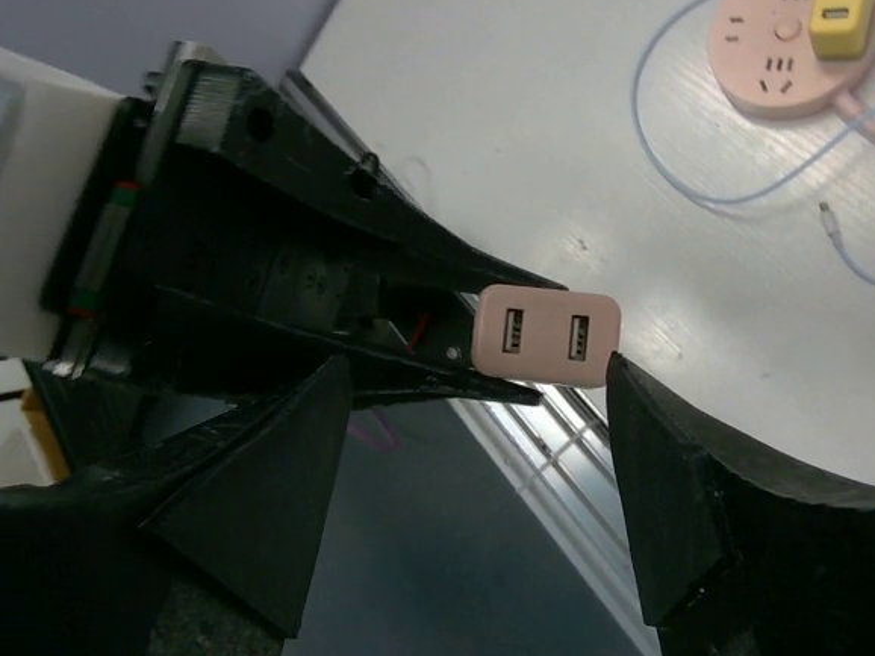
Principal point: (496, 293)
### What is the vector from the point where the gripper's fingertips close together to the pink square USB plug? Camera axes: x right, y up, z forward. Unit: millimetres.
(17, 7, 15)

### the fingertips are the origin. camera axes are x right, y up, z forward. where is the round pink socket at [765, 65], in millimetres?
(180, 167, 235)

